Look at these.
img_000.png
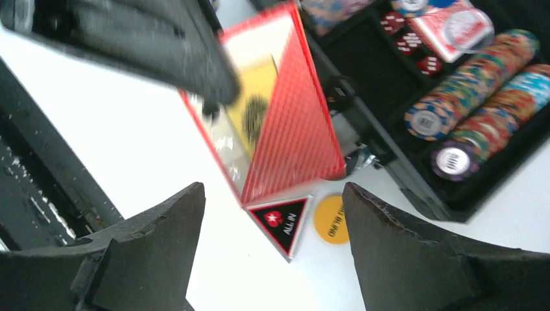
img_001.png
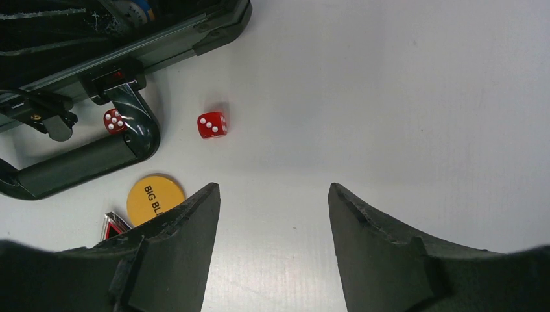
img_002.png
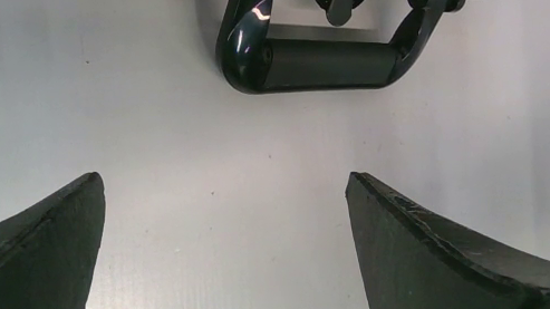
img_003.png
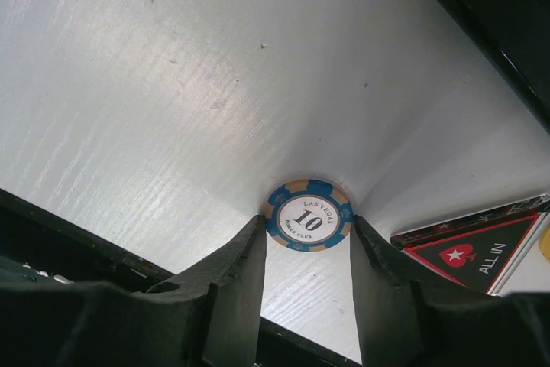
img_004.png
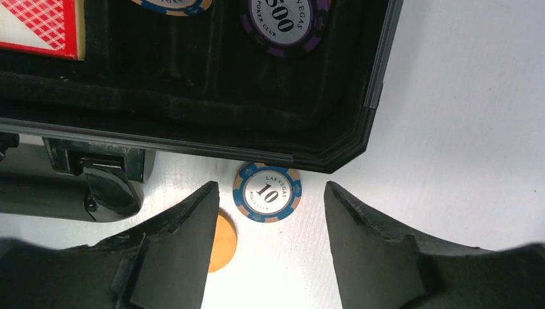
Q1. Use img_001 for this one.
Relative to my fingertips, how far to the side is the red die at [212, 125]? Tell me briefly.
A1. Close to 4.5 cm to the left.

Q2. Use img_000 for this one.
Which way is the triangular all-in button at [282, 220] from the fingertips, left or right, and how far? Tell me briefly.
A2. 0.6 cm to the right, more or less.

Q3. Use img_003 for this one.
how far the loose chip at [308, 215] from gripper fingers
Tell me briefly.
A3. About 0.9 cm straight-line.

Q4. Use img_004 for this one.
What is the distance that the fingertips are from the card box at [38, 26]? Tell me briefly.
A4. approx 11.8 cm

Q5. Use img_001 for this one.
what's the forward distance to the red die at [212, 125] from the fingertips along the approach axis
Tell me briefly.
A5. It's 6.3 cm.

